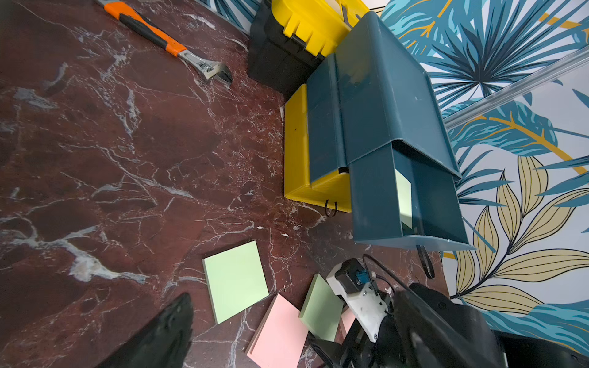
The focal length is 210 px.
### If a left-to-right scan line sweeps across the photo, does it pass the gripper before or after the green sticky note at (x=236, y=281)?
After

### Ranking the objects by how close they appear to the image's bottom edge, closest first, does the green sticky note at (x=236, y=281) rank above the pink note at (x=275, y=349)?
No

### If pixel rows were numbered from the bottom of the photo upward, which of the green sticky note at (x=236, y=281) or the pink note at (x=275, y=349) would sit on a higher-numbered row?
The green sticky note

